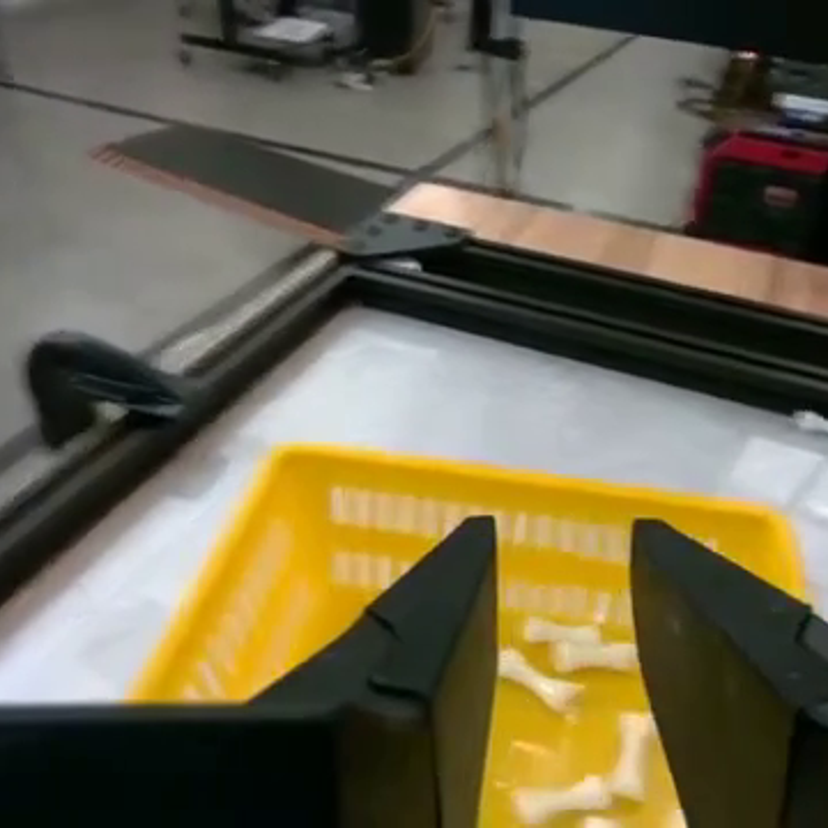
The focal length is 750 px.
Query: Suppose a robot must pull the white bone at (555, 691), not push it, so it ends up further off-centre in the image. Which side of the white bone at (555, 691) should the gripper hold, left or right?
Result: Right.
Query: Which direction of camera yaw, right or left, would bring the white bone at (555, 691) closer to the middle of the image?
Result: Right.
